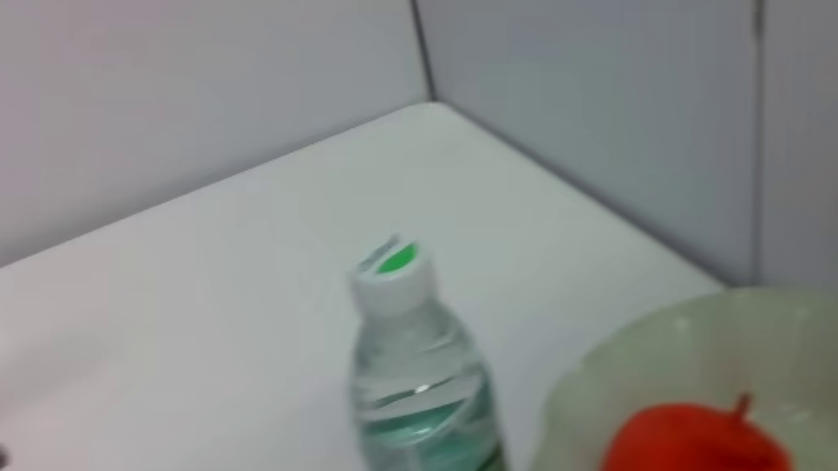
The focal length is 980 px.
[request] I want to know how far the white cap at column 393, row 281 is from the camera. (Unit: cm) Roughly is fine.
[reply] 35 cm
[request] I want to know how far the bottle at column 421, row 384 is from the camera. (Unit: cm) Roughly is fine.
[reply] 38 cm
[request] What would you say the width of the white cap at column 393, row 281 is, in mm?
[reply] 30 mm
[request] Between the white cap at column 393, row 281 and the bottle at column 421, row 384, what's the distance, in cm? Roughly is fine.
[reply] 5 cm
